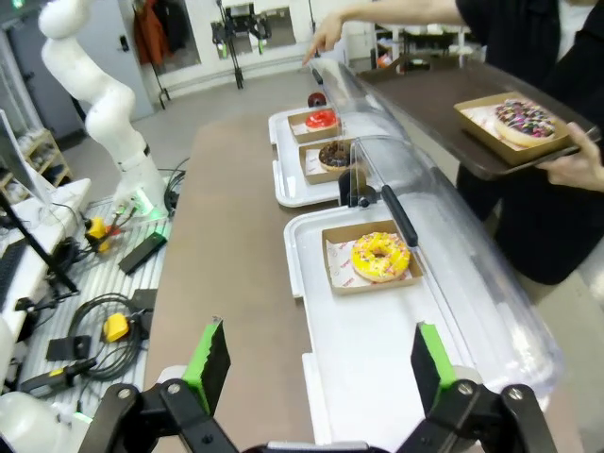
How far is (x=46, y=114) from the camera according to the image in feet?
11.306

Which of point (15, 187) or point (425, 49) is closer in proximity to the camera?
point (15, 187)

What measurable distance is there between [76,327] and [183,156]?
7.452 feet

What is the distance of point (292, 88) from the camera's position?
3.502 m

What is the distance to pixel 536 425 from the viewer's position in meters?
0.072

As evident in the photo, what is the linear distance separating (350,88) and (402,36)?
2583 mm

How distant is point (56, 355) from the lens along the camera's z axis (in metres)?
0.659

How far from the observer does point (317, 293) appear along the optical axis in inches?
20.82

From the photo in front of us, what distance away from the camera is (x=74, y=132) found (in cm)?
372.9

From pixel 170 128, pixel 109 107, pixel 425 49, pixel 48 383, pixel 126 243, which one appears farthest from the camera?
pixel 170 128

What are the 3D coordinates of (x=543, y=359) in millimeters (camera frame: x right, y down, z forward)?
(229, 119, 255)

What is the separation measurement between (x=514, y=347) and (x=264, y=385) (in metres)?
0.324

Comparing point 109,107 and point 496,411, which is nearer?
point 496,411

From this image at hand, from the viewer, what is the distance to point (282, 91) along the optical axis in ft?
11.325

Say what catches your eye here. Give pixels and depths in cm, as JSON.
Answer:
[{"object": "yellow donut", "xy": [380, 258], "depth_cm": 53.0}]

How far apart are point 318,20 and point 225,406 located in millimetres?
4240

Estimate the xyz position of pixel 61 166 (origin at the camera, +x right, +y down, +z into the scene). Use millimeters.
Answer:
(-2551, -722, 2942)

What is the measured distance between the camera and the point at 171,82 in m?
3.832
